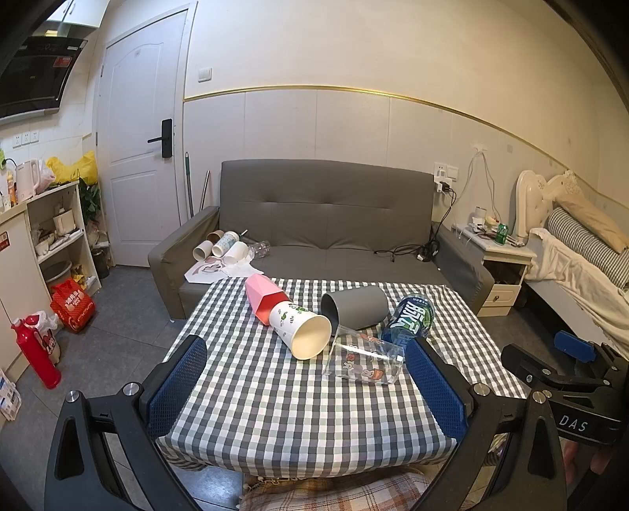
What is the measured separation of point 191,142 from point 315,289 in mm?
1233

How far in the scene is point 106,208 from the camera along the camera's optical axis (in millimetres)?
1370

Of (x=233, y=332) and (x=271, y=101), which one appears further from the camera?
(x=271, y=101)

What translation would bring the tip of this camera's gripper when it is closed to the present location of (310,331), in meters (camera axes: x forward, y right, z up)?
(0.194, 0.007, -0.050)

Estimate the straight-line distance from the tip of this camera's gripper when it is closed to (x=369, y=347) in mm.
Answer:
190

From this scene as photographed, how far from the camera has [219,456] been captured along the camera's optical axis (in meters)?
0.19

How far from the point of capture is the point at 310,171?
113.5cm

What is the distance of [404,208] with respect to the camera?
114.9 centimetres

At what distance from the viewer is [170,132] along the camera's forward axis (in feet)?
3.66

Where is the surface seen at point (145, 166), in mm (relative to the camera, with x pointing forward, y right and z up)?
(1226, -1048, 673)

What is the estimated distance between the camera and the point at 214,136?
1.15 meters

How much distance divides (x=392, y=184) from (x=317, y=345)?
1041 mm

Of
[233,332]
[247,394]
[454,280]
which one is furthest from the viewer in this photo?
[454,280]

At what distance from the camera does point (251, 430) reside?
228 millimetres

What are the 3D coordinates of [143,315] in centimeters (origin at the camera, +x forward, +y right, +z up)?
(112.3, -91.0, -25.7)

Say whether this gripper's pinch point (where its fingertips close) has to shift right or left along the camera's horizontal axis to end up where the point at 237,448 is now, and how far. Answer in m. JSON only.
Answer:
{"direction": "left", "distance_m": 0.074}

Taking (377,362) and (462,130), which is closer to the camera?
(377,362)

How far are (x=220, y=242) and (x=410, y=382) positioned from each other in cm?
100.6

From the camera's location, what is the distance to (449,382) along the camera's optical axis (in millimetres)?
72

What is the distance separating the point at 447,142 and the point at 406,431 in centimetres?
141.7

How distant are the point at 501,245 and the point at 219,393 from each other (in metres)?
1.38

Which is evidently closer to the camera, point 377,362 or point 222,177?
point 377,362

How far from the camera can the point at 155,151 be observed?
1.18 m

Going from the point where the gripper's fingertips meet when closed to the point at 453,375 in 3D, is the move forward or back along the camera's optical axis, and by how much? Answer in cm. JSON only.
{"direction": "back", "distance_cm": 5.6}

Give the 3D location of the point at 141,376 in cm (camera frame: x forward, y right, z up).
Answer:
(77.9, -69.2, -45.3)

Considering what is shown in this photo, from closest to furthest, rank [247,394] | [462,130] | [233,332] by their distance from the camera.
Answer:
1. [247,394]
2. [233,332]
3. [462,130]

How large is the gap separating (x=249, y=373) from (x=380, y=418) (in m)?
0.18
